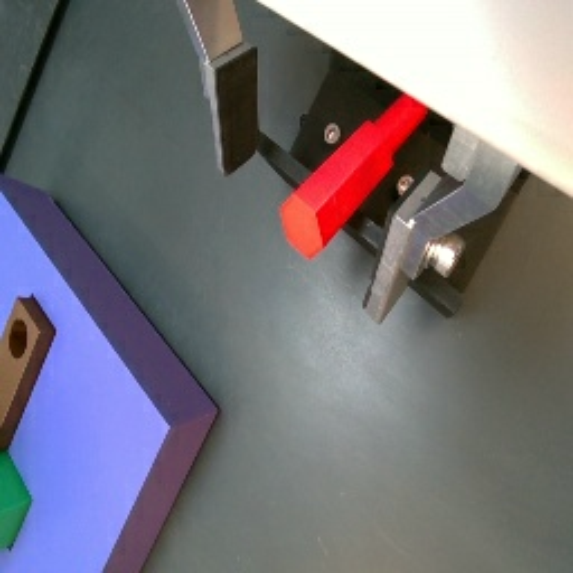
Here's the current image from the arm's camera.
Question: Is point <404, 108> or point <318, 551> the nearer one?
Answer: point <404, 108>

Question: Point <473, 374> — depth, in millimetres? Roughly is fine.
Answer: 183

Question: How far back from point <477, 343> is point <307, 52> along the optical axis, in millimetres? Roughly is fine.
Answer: 50

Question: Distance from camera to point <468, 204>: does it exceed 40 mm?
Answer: yes

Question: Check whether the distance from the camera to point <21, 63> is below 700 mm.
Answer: yes

